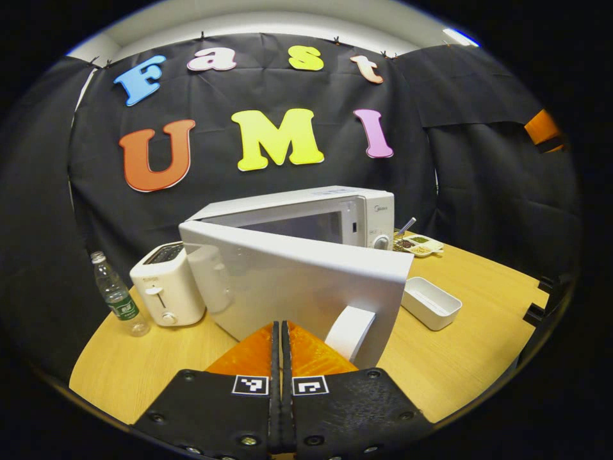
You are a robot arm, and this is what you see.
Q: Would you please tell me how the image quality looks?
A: The picture is bright and fairly clear, with strong fisheye distortion and dark corners.
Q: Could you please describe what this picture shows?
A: A gripper with orange fingers is in front of a white microwave with its door ajar on a wooden table, with a toaster, a bottle and a white container nearby and colourful letters on a black curtain behind.
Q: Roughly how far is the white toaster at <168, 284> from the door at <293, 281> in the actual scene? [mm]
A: 278 mm
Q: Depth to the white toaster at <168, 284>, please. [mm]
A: 290 mm
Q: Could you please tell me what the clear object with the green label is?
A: A plastic bottle
